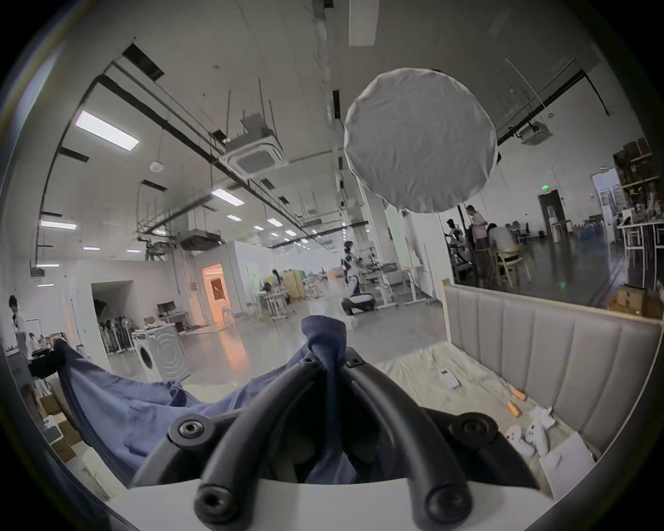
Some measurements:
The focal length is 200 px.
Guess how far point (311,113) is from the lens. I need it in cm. 420
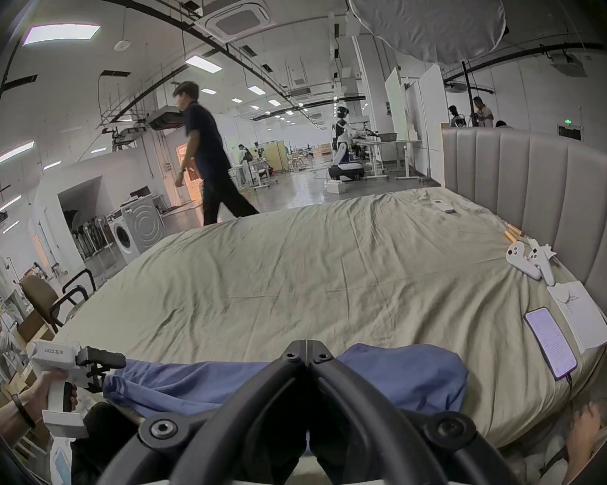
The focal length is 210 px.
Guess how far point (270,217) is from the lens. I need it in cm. 111
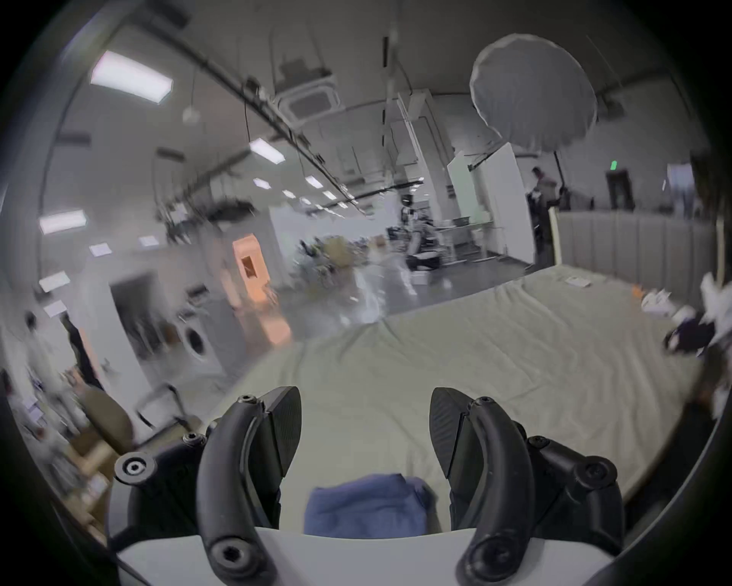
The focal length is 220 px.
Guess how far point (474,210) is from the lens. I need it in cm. 359
